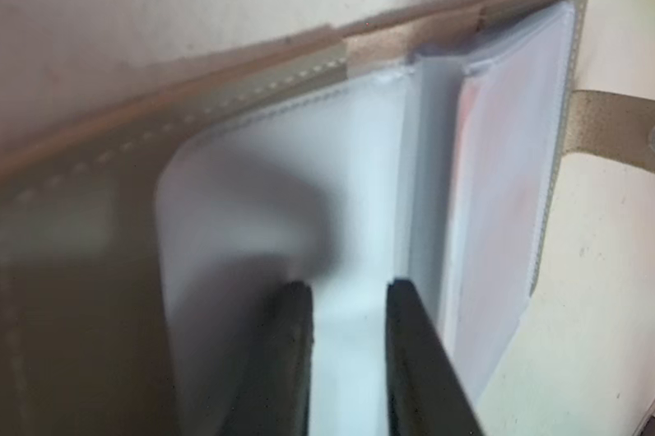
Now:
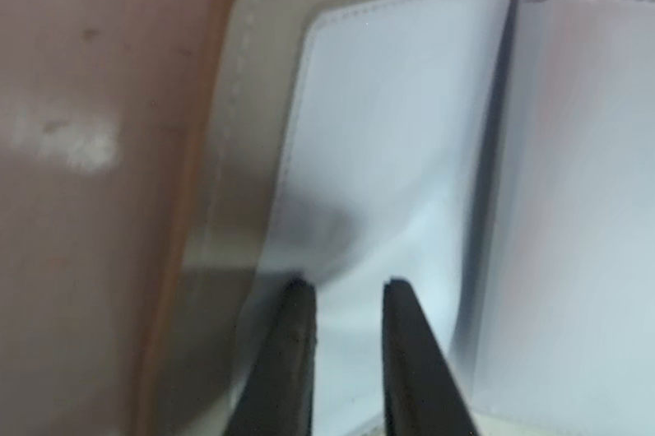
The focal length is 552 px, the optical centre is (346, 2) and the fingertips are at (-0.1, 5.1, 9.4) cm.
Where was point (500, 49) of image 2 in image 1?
[423, 130]
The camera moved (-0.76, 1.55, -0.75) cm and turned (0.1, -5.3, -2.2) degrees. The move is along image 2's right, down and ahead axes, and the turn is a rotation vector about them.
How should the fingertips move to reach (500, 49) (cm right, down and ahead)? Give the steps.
Same point in image 1: (423, 130)
Lens distortion: small
With the camera's turn undone = (423, 130) rotated by (-0.1, 5.3, 2.2) degrees = (471, 137)
Shift in y = 137 - 49 = 88 px
Pixels from centre = 137 - 2 = 135 px
Depth = (focal length · move down - pixels from centre · move ahead) / shift = (552 · 1.55 - 135 · (-0.75)) / 88 = (855.6 - (-101.25)) / 88 = 956.85 / 88 = 10.9 cm
Right of the camera = (x - centre x) · depth / focal length = (500 - 346) · 10.9 / 552 = 3.0 cm
Down from the camera = (y - centre y) · depth / focal length = (49 - 2) · 10.9 / 552 = 0.9 cm
Offset = (right, down, depth) - fingertips = (3.0, 0.9, 10.9) - (-0.1, 5.1, 9.4) = (3.1, -4.2, 1.5) cm
Between the fingers? no
